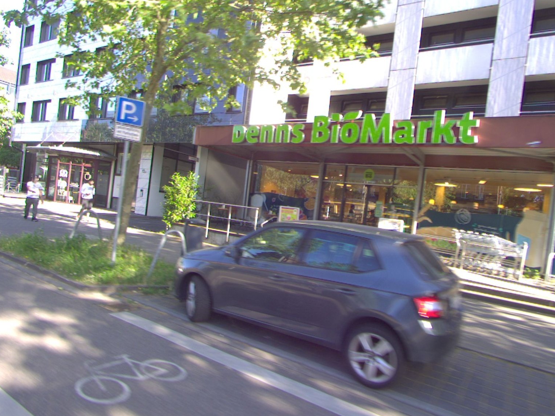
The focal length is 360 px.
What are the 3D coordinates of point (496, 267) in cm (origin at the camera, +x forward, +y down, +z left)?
(1008, 167, -636)

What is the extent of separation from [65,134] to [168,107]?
24785 mm

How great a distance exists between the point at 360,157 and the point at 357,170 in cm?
134

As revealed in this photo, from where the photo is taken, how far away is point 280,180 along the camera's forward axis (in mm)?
19221

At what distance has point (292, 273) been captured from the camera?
3989mm

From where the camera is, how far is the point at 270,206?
16.3 metres

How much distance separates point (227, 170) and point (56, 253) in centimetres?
2136

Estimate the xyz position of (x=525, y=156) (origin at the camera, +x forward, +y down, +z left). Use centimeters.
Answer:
(900, -128, -639)

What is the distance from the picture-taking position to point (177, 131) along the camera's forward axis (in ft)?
64.9

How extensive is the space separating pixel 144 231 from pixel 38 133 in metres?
20.0

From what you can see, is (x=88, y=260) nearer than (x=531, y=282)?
Yes

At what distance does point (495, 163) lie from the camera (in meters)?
11.4

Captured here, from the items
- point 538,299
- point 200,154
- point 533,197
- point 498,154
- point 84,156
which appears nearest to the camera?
point 538,299

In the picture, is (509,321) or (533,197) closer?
(509,321)

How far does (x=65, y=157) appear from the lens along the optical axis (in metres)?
24.8

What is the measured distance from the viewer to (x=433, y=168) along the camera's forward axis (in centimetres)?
1244

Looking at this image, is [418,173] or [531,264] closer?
[531,264]

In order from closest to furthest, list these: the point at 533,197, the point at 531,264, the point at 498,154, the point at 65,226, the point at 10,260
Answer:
the point at 10,260 → the point at 498,154 → the point at 531,264 → the point at 65,226 → the point at 533,197

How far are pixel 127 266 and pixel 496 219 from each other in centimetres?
1080

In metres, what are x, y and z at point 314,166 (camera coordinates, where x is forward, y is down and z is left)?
(15.88, -1.74, -1.66)

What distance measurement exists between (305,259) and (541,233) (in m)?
10.1

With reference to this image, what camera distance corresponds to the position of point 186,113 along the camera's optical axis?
5935mm

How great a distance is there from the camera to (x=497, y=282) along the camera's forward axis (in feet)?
29.1
